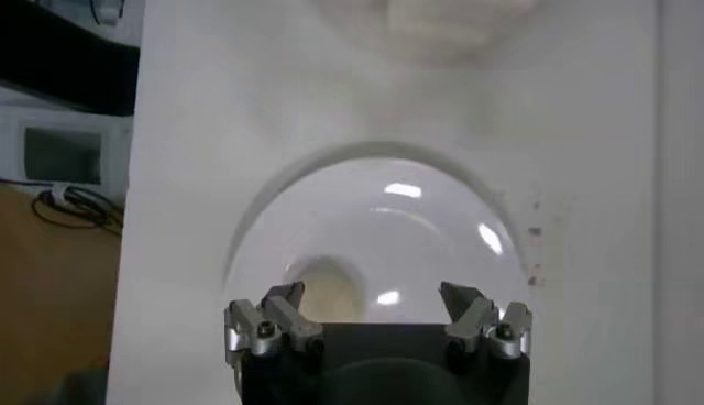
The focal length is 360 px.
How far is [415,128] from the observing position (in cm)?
39.9

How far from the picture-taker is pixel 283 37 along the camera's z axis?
39.0 centimetres

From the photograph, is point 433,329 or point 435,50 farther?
point 435,50

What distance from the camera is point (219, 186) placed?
37.7 centimetres

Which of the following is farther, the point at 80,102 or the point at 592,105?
the point at 80,102

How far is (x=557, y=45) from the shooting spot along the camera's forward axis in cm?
41.9

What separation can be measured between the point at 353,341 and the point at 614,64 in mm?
468

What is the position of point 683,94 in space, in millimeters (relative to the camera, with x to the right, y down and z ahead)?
(377, -126, 411)

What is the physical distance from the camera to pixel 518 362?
0.145 metres

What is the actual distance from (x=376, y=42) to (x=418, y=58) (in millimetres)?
50

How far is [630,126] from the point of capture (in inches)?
16.69

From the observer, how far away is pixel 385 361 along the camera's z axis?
0.452ft

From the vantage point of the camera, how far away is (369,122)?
39.5cm

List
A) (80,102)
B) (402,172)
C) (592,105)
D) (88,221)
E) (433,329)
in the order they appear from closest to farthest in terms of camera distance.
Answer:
(433,329)
(402,172)
(592,105)
(80,102)
(88,221)

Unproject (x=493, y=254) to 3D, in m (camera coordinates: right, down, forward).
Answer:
(0.145, 0.053, 0.379)

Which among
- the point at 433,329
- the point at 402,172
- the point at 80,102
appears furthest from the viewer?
the point at 80,102

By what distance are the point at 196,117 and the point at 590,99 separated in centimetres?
44.7

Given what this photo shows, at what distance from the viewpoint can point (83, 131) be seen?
0.845m

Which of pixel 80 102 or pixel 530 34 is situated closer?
pixel 530 34

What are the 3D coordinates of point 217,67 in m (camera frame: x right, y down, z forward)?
(-0.149, -0.146, 0.384)

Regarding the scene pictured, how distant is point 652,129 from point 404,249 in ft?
1.099

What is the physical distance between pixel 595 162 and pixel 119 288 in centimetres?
54.0

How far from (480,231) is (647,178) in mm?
228
